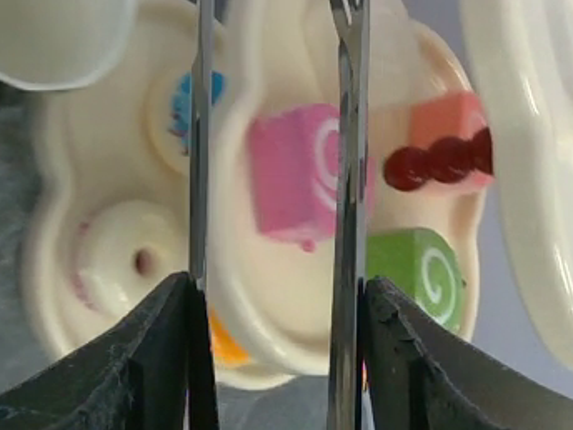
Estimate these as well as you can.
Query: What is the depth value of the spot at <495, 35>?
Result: 8.0 inches
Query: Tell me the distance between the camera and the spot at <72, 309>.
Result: 13.9 inches
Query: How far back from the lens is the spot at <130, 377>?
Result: 3.6 inches
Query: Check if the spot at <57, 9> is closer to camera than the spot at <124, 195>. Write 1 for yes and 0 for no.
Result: 1
